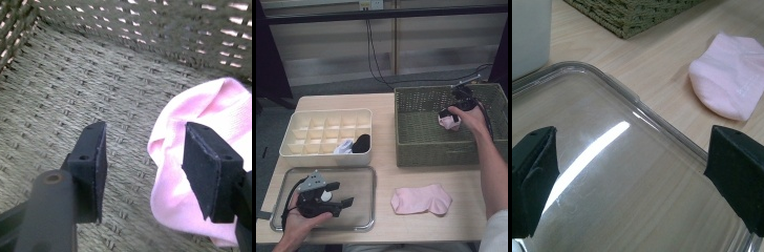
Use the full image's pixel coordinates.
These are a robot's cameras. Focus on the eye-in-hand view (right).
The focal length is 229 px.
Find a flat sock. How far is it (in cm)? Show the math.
Position in the image: (735, 79)
Edge pixels: (708, 49), (761, 95)
Span in pixels = sqrt((761 - 708)^2 + (95 - 49)^2) = 70 px
True span: about 8.3 cm
Depth = focal length * true span / span in pixels = 229 * 8.3 / 70 = 27.2 cm
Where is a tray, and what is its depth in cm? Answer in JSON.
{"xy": [609, 99], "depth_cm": 20.2}
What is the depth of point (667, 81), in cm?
23.5
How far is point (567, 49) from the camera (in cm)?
23.6
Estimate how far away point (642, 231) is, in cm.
14.0
